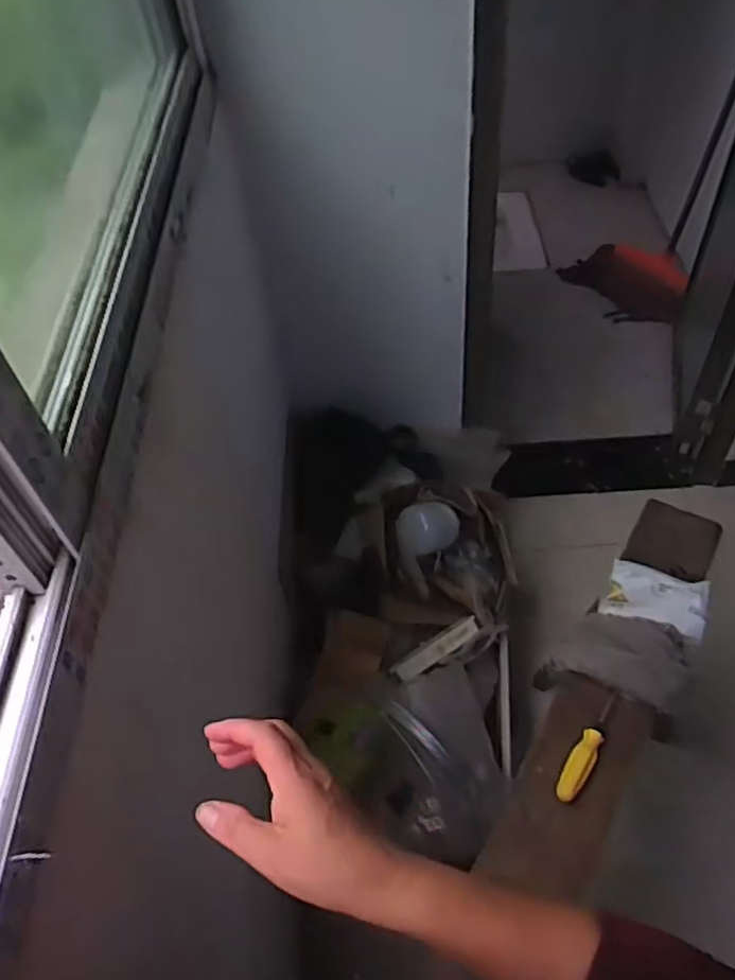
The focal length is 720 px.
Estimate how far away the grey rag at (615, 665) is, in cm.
100.9
